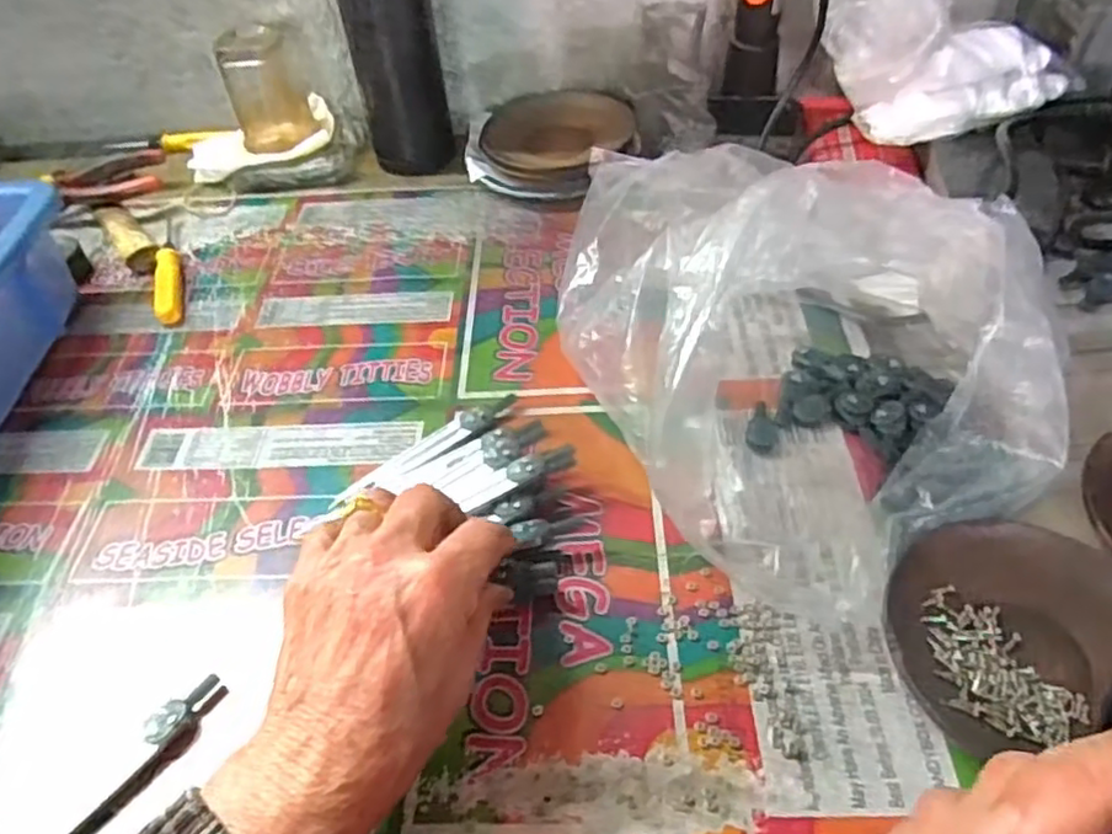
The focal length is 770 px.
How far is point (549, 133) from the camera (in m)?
0.58
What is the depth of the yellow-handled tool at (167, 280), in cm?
52.5
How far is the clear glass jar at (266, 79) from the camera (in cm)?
59.9
